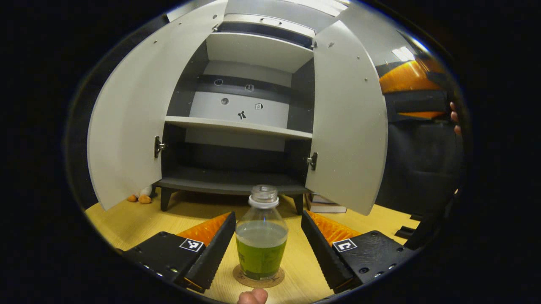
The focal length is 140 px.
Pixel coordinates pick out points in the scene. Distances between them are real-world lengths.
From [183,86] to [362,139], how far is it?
56.0 cm

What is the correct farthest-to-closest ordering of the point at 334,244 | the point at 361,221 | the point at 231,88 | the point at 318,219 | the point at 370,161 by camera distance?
the point at 231,88 → the point at 361,221 → the point at 370,161 → the point at 318,219 → the point at 334,244

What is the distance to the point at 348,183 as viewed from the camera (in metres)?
0.27

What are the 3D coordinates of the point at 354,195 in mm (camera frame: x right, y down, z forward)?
(188, 105, 246)

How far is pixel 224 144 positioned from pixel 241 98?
25.8 cm

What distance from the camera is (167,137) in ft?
1.04

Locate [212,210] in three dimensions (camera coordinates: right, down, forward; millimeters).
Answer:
(-214, 238, 429)

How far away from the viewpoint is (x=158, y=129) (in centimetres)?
24.6

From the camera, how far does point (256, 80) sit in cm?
59.0

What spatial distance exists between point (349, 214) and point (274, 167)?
0.44 meters

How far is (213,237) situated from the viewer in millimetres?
84

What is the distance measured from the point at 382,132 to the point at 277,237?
27.0 centimetres

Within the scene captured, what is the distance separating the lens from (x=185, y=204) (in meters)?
0.41

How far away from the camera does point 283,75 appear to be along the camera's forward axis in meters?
0.62

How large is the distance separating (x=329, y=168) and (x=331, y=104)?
0.21 m

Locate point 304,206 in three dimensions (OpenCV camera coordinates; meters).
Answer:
(0.152, 0.260, 0.541)

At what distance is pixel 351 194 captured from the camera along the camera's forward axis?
0.26 m

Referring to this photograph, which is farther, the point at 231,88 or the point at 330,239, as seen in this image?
the point at 231,88

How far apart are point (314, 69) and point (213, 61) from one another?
0.52 m

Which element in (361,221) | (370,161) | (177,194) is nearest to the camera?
(370,161)

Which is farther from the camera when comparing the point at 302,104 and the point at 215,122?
the point at 302,104

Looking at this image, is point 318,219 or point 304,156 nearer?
point 318,219

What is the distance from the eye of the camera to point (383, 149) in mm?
191
